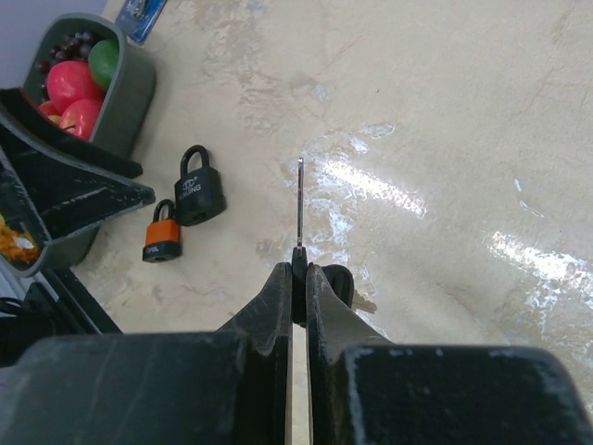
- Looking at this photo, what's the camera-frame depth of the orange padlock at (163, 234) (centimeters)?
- about 40.1 cm
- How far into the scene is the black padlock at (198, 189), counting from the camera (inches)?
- about 14.7 in
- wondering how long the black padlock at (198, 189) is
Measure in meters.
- about 0.086 m
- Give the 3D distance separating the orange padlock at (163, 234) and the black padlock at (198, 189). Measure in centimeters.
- about 7.1 cm
